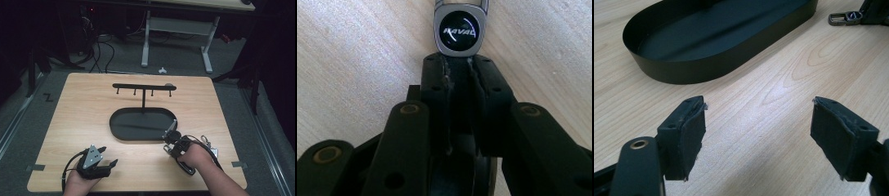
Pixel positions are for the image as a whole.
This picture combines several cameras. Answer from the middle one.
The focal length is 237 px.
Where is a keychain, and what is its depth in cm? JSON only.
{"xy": [458, 16], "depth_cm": 7.9}
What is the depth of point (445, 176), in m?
0.083
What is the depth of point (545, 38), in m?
0.104
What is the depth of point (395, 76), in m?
0.109
